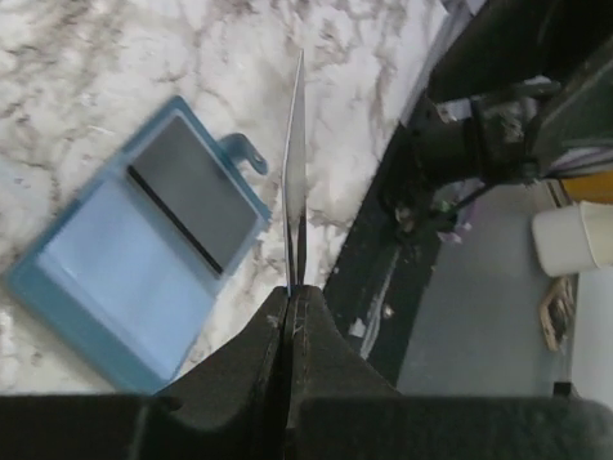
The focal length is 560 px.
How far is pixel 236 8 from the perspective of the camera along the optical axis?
407mm

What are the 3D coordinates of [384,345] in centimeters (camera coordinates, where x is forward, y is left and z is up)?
(48.7, -6.9, -10.1)

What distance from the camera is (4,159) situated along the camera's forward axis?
263mm

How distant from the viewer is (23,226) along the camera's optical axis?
0.870ft

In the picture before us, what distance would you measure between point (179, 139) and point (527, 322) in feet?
2.05

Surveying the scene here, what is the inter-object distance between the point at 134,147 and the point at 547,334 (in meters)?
0.73

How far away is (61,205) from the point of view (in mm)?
281

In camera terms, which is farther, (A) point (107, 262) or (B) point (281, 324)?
(A) point (107, 262)

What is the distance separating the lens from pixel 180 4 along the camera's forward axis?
0.36 metres

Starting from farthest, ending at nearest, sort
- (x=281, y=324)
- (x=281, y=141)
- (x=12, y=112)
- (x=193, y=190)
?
(x=281, y=141)
(x=193, y=190)
(x=12, y=112)
(x=281, y=324)

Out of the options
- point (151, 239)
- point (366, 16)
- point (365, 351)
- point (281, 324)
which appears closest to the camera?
point (281, 324)

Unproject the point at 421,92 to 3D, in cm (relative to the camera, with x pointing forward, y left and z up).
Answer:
(63.1, -13.2, 15.7)

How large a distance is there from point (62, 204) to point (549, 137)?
8.92 inches

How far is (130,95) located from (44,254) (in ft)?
0.37

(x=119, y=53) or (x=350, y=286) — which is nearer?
(x=119, y=53)

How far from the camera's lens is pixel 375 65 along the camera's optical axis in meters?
0.56

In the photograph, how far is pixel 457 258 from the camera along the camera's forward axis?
24.98 inches

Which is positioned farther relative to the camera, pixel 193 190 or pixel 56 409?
pixel 193 190

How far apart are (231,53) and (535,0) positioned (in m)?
0.23

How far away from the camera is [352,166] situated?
496mm

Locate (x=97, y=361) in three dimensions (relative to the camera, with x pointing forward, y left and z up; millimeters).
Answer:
(269, 100, -63)

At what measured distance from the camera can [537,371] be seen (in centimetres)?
79.1

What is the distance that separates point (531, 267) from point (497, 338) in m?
0.19
